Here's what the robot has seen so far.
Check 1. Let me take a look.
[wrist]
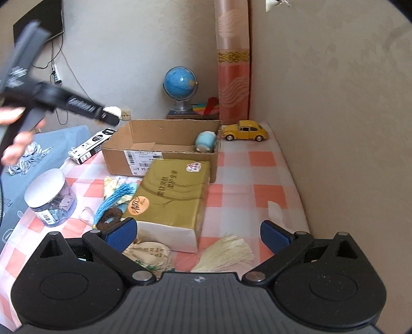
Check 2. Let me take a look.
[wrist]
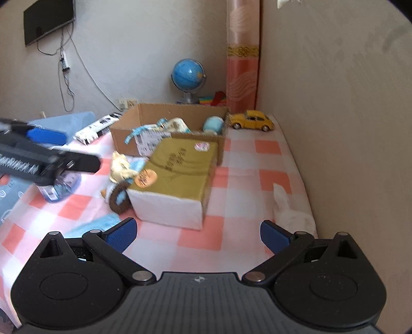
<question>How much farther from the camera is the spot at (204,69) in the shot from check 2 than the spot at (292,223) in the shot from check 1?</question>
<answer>89.3 centimeters</answer>
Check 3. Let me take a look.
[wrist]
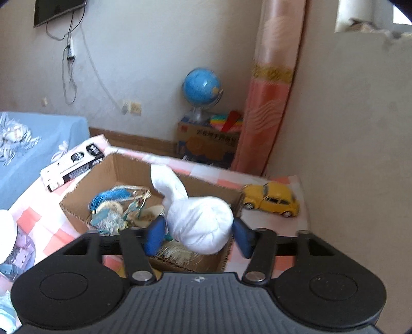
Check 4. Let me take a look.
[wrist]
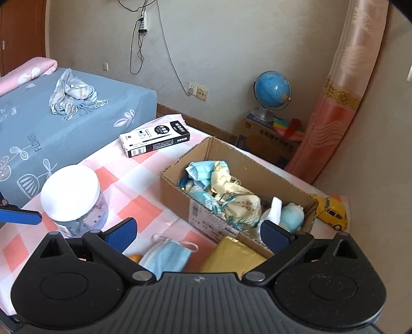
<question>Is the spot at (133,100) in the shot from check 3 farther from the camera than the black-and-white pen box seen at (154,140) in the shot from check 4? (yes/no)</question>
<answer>yes</answer>
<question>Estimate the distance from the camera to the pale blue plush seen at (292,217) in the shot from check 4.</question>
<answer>27.4 centimeters</answer>
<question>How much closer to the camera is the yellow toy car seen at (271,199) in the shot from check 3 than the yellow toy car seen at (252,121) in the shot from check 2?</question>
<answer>14.3 centimeters</answer>
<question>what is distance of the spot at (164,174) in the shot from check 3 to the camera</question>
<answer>15.5 centimeters</answer>
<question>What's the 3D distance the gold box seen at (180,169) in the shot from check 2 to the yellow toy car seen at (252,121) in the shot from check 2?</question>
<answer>29.0 centimeters</answer>
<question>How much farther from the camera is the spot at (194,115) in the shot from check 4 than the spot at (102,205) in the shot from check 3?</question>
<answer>117.4 centimeters</answer>
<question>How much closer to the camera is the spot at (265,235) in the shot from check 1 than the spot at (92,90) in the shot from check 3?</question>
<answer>108.2 centimeters</answer>
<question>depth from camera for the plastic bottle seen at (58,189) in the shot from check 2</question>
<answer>27.7 centimeters</answer>
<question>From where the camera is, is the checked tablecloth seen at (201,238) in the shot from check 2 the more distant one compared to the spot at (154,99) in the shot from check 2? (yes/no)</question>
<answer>no</answer>
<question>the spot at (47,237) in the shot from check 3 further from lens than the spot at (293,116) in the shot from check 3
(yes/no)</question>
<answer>no</answer>
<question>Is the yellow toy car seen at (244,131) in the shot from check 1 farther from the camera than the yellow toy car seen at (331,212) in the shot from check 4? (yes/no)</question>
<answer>yes</answer>
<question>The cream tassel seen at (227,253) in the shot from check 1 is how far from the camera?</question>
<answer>23.7 centimeters</answer>
